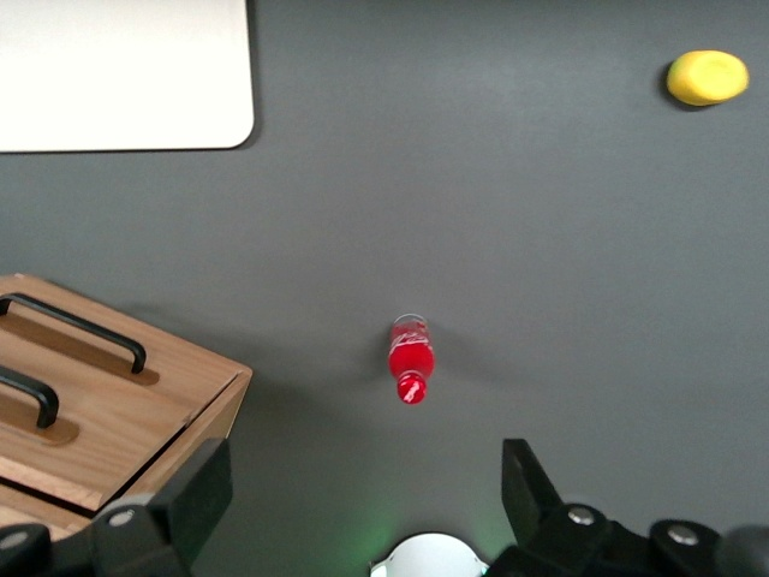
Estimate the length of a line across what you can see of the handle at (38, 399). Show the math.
Real span ≈ 5.3 cm
Edge pixels: (15, 371), (55, 420)
Span in the image = √((55 − 15)² + (420 − 371)²) = 63 px
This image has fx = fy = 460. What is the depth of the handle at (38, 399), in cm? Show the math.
Distance = focal length × real span / span in the image = 460 × 5.3 / 63 = 38.7 cm
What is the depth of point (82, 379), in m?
0.456
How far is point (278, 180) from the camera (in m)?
0.592
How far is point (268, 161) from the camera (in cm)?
58.8
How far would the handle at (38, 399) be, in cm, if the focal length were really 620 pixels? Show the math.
Distance = focal length × real span / span in the image = 620 × 5.3 / 63 = 52.2 cm
